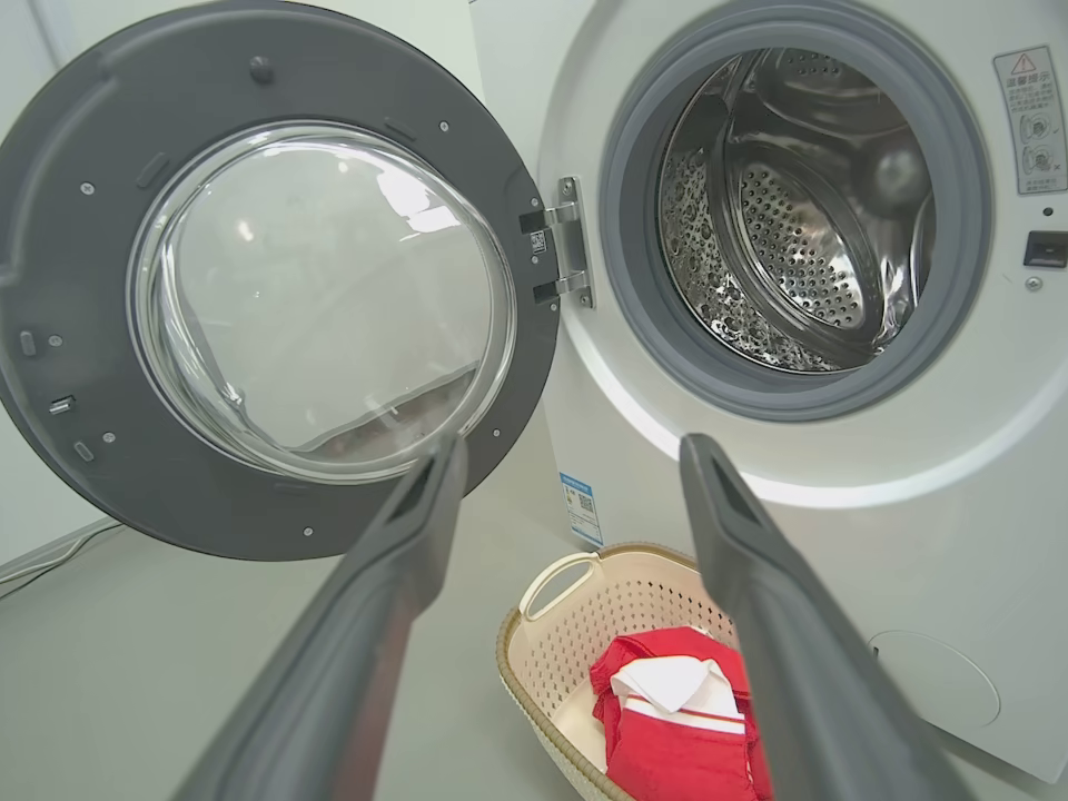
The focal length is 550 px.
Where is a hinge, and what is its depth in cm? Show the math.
Pixel: (567, 238)
Edges: (561, 178), (575, 294)
Span in the image = sqrt((575 - 561)^2 + (294 - 178)^2) = 117 px
True span: about 11.7 cm
Depth = focal length * true span / span in the image = 550 * 11.7 / 117 = 55.0 cm
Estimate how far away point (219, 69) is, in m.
0.363
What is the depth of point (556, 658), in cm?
58.5
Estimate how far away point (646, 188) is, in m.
0.529
